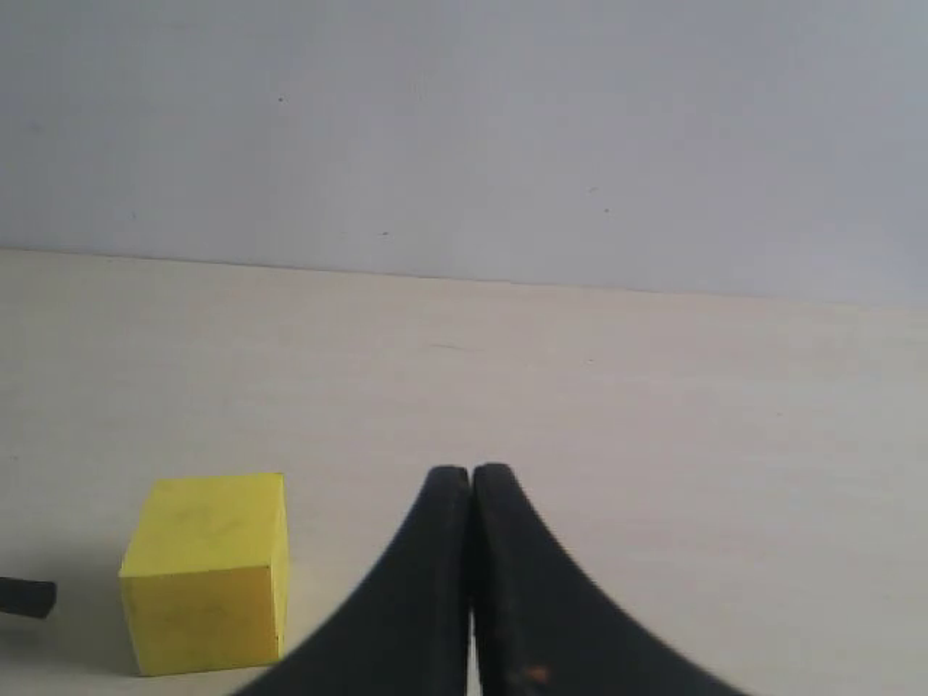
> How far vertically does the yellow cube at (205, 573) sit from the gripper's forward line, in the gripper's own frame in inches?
Estimate: 5 in down.
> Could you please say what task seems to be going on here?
Possibly picking up a block
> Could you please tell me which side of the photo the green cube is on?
The cube is actually yellow rather than green, and it is on the left side.
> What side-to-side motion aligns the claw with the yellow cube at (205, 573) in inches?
4 in left or so.
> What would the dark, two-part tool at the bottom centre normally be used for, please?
It looks like a gripper, which is normally used for grasping and holding things.
